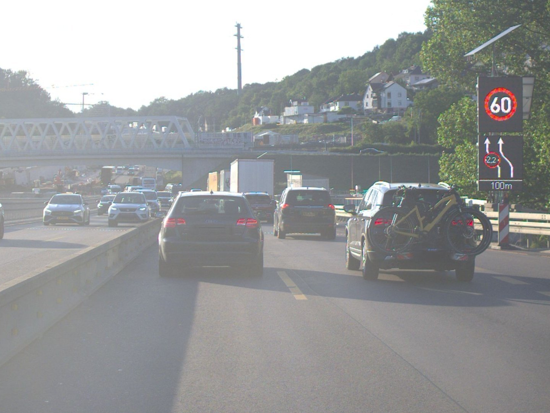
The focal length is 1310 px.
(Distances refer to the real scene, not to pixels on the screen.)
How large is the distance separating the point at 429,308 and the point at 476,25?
192 ft

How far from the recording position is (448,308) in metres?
16.7

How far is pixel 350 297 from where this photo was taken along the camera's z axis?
17929 millimetres

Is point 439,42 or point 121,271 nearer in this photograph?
point 121,271

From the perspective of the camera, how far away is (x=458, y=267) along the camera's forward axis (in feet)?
66.4

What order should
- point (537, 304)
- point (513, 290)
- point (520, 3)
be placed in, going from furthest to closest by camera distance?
point (520, 3) > point (513, 290) > point (537, 304)

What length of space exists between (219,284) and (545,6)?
58294 mm

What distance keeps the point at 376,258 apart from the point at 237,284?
250cm

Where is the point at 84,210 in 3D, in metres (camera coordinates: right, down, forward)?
(-8.49, 0.16, 58.41)

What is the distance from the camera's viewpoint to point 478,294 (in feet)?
61.9

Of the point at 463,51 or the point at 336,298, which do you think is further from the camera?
the point at 463,51

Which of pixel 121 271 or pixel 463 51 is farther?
pixel 463 51

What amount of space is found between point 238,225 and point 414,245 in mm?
2697

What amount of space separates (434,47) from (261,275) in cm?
5855

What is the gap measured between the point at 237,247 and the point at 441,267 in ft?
10.2

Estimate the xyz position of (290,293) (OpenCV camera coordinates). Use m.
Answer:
(0.22, 1.22, 18.55)

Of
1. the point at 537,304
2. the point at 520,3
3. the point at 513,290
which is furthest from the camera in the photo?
the point at 520,3

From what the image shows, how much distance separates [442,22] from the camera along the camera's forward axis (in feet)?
255

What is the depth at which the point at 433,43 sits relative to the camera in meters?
77.5

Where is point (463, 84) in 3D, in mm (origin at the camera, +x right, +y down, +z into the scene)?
(11058, -7095, 77499)

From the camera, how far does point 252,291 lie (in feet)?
61.7

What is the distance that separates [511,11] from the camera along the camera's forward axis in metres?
74.3

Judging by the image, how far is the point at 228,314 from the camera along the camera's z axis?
606 inches
